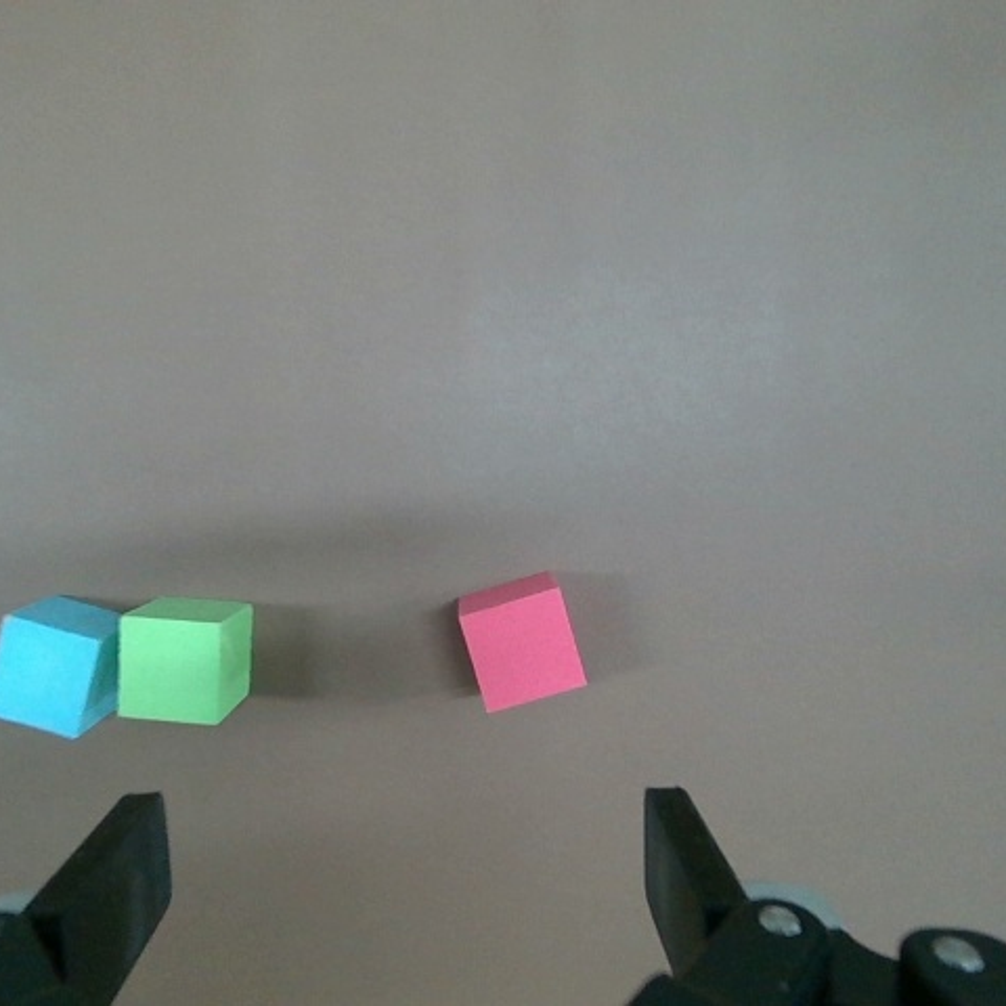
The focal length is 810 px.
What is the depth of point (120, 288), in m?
0.510
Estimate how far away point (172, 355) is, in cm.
51.3
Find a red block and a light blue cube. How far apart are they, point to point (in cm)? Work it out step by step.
Red block: pixel (522, 642), depth ≈ 46.3 cm
Light blue cube: pixel (55, 667), depth ≈ 46.8 cm
Gap in the image plane ≈ 27.1 cm
Depth gap = 46.8 − 46.3 = 0.5 cm
Distance = √(gap in the image plane² + depth gap²) = √(27.1² + 0.5²) = 27.1 cm
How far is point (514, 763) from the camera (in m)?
0.528
